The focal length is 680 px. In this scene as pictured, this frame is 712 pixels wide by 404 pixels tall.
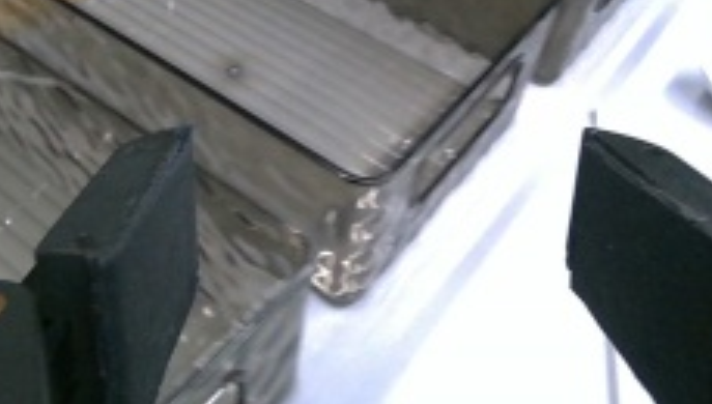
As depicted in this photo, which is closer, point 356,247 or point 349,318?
point 356,247

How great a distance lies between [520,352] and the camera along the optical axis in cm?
26.6

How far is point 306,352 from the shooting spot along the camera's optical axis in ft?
0.838

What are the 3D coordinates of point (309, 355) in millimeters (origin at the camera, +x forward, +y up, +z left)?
(255, -56, 18)

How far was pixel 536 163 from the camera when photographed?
0.329 metres

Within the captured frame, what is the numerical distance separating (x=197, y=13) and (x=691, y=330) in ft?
1.130

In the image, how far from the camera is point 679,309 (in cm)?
7.9

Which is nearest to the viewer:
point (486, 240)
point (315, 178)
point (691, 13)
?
point (315, 178)

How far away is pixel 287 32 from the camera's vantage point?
0.371 metres

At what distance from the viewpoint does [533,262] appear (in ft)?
0.959

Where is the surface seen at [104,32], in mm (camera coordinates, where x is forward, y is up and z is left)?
(247, 64, 96)

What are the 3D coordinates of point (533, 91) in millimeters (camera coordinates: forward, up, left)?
(362, 59, -95)

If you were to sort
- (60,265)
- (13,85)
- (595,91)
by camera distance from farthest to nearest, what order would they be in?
(595,91), (13,85), (60,265)

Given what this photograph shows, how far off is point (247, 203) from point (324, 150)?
0.400ft

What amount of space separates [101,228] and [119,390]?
18 mm

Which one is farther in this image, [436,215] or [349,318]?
[436,215]

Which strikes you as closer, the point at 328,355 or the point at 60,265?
the point at 60,265

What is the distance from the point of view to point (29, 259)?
263 mm

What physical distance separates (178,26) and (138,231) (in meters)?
0.316

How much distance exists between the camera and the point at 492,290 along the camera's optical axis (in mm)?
281

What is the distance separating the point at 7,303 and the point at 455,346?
215 millimetres

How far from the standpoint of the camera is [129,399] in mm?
76

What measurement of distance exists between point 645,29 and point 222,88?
0.258 meters
